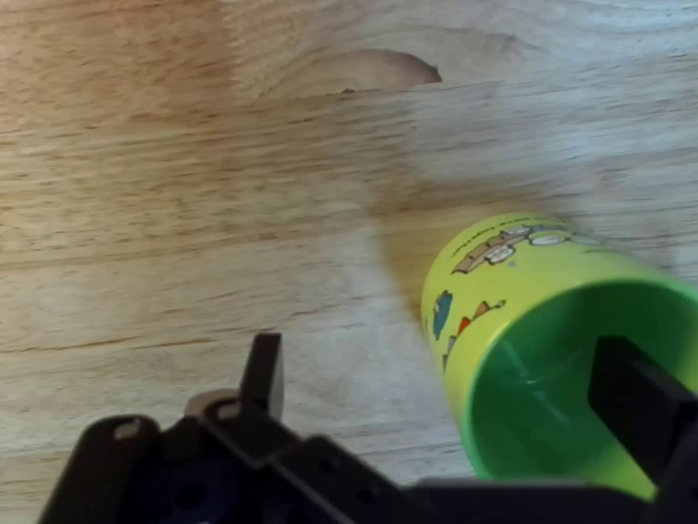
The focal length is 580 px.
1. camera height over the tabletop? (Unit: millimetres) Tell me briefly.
The camera is 247 mm above the tabletop.
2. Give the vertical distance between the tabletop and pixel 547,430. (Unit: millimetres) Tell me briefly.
Pixel 547,430 is 47 mm above the tabletop.
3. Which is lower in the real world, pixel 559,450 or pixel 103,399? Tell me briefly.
Of pixel 559,450 and pixel 103,399, pixel 103,399 is lower.
